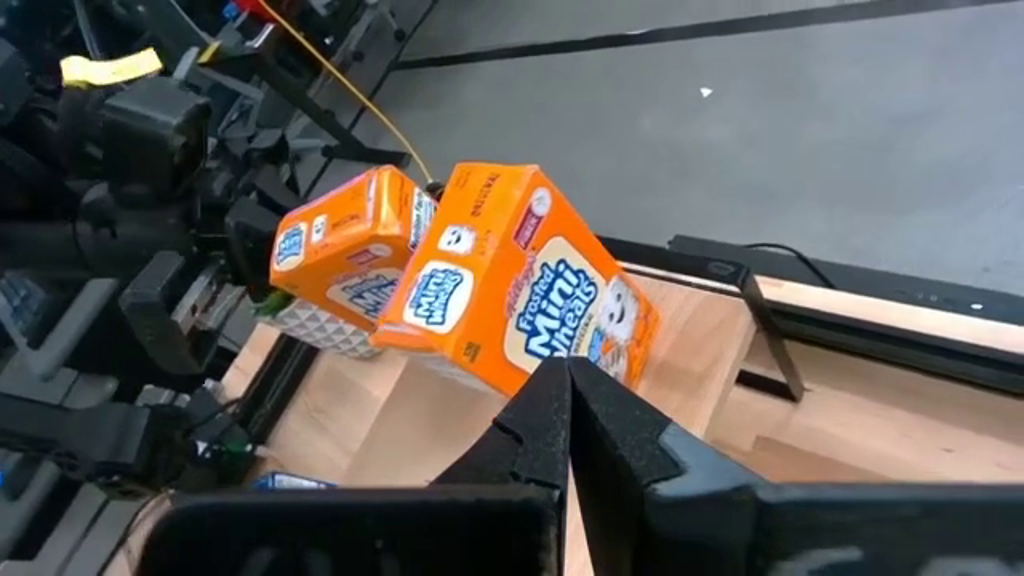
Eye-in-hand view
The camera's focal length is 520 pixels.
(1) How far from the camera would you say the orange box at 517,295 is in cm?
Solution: Around 16 centimeters.
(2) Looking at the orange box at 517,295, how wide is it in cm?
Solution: About 7 centimeters across.
